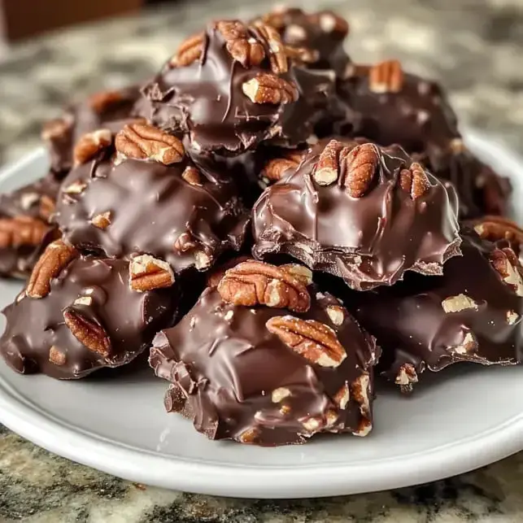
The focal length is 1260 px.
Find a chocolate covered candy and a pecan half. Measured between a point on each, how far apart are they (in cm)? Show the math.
Chocolate covered candy: at (268, 359), depth ≈ 32.7 cm
Pecan half: at (264, 287), depth ≈ 33.6 cm
Offset in the image plane ≈ 1.9 cm
Depth offset = 33.6 − 32.7 = 0.9 cm
Distance = √(offset in the image plane² + depth offset²) = √(1.9² + 0.9²) = 2.1 cm
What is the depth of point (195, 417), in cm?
33.2
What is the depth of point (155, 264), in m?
0.35
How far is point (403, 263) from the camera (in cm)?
33.6
